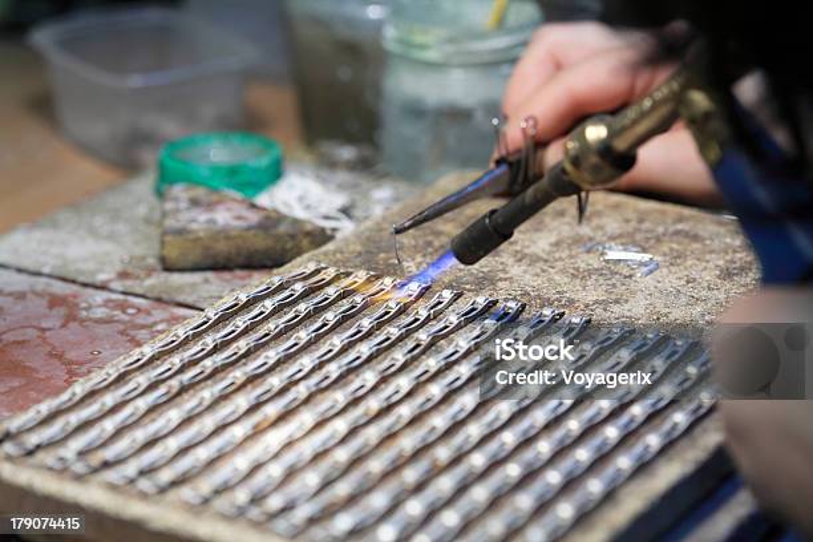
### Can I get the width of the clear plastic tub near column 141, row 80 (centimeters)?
11.4 centimeters.

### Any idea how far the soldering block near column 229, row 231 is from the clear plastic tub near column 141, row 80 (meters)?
0.288 meters.

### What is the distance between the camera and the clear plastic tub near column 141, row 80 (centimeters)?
96.9 centimeters.

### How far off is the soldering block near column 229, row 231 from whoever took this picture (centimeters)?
70.7 centimeters.

